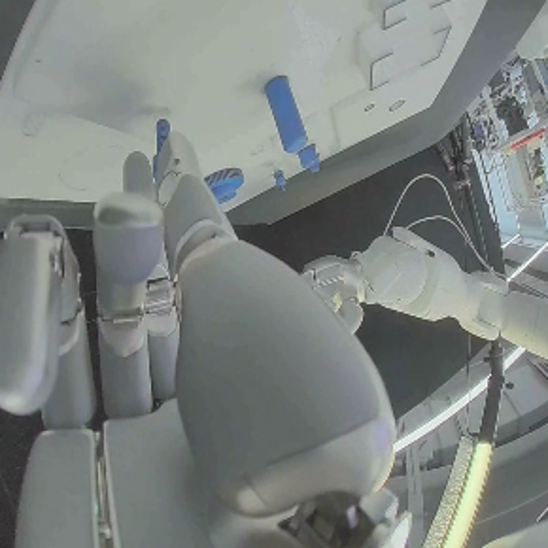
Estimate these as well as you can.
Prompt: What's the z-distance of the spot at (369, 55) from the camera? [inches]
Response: 5.6 inches

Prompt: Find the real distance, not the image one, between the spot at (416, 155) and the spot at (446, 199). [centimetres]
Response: 15.0 centimetres

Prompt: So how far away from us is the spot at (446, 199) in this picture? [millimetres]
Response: 719 millimetres

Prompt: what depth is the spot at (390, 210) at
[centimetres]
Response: 75.9 centimetres

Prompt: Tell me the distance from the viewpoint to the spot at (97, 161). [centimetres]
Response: 15.5 centimetres

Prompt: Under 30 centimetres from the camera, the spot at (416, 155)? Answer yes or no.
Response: no

